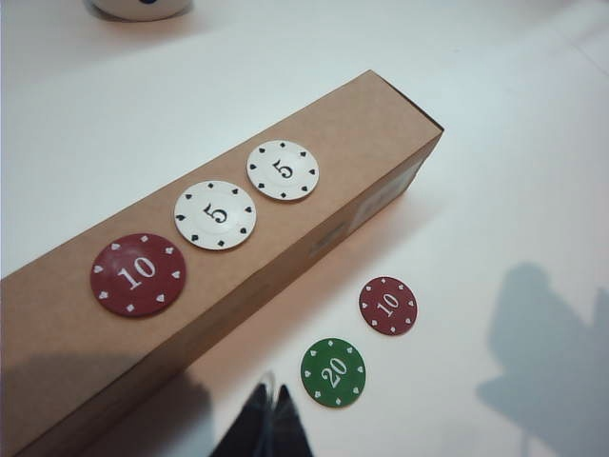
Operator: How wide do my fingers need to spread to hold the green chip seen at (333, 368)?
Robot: about 1.5 in
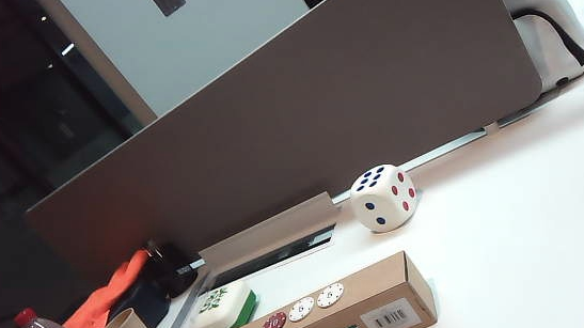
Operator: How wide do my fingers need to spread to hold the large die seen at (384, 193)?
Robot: about 4.1 in
